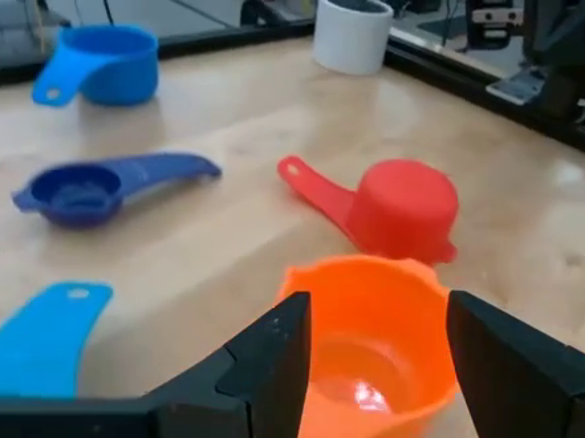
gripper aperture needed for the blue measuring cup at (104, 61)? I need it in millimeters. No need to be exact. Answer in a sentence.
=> The blue measuring cup at (104, 61) measures 89 mm across.
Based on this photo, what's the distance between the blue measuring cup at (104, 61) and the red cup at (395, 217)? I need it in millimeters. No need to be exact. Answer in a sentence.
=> The blue measuring cup at (104, 61) and the red cup at (395, 217) sit about 273 mm from each other.
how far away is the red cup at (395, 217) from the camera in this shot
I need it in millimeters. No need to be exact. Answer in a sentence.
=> The estimated depth of the red cup at (395, 217) from the camera is 277 mm.
